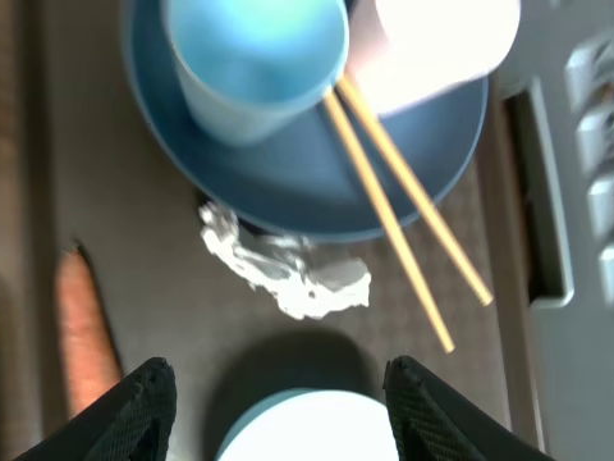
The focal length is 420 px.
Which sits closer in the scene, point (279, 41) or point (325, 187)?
point (279, 41)

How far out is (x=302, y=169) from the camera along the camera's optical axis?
0.843 feet

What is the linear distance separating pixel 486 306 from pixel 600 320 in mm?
63

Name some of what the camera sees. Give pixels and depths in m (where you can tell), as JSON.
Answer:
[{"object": "carrot", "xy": [85, 325], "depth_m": 0.194}, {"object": "white-blue bowl", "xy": [305, 429]}, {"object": "blue plate", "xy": [274, 192], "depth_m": 0.244}]

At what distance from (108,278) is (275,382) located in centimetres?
11.2

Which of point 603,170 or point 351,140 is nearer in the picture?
point 351,140

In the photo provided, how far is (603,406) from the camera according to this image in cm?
26.4

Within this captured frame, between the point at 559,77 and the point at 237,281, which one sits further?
the point at 559,77

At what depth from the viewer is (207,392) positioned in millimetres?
229

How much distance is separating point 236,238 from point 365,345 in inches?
4.14

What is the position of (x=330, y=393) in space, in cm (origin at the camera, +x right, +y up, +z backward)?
(1.1, -7.9, -20.3)

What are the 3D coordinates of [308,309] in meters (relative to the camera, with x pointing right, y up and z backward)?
(0.001, -0.048, -0.253)

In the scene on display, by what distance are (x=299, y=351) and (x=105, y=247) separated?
126mm

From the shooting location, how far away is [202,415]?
0.23 metres

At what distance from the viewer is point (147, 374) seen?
0.261 ft

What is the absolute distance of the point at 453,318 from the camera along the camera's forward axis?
286mm

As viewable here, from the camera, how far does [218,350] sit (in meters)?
0.23

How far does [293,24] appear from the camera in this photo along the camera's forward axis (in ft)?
0.61
